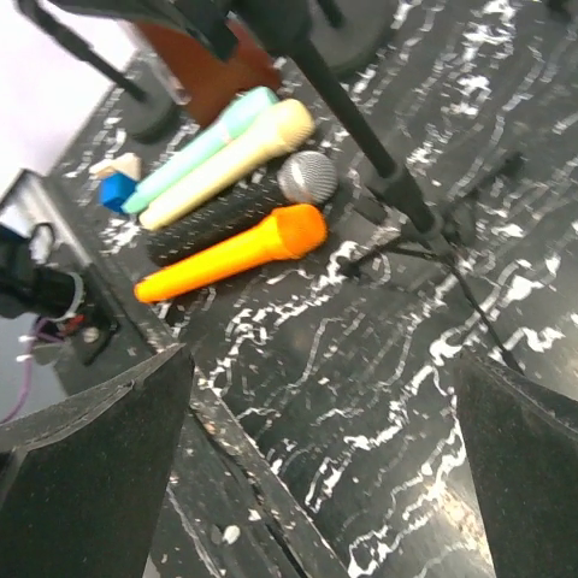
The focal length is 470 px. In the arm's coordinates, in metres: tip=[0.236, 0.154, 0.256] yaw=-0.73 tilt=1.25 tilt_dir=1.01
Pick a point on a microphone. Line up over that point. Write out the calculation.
Microphone: pixel (292, 231)
Going straight down, the gripper lands at: (472, 418)
Gap right in the picture ≈ -0.135 m
Gap up in the picture ≈ 0.166 m
Picture right, in the arm's axes = (cos(yaw), sin(yaw)) = (cos(-0.73), sin(-0.73)) = (0.745, -0.667)
Picture up, in the arm's axes = (-sin(yaw), cos(yaw)) = (0.667, 0.745)
Move = gap right × picture right + gap up × picture up = -0.135 × (0.745, -0.667) + 0.166 × (0.667, 0.745) = (0.010, 0.214) m
New position = tip + move = (0.236, 0.154) + (0.010, 0.214) = (0.246, 0.368) m
Distance to move = √(0.010² + 0.214²) = 0.214 m
Already lined up (within 0.02 m)? 0.214 ≥ 0.02, so no
